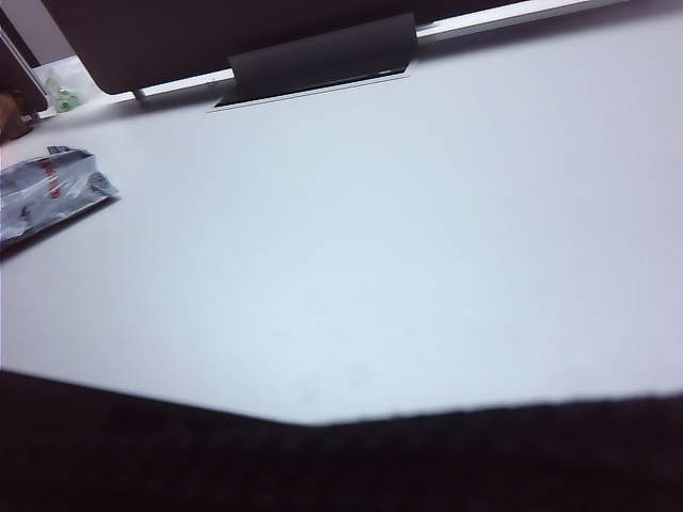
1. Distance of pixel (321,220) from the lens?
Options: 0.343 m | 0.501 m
0.501 m
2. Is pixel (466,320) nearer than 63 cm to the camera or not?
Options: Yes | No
Yes
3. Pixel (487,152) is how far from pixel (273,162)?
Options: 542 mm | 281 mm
281 mm
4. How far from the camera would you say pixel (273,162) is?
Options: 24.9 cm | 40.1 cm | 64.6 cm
64.6 cm
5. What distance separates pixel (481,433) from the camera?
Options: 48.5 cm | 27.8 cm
27.8 cm
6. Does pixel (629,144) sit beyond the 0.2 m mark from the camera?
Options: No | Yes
Yes
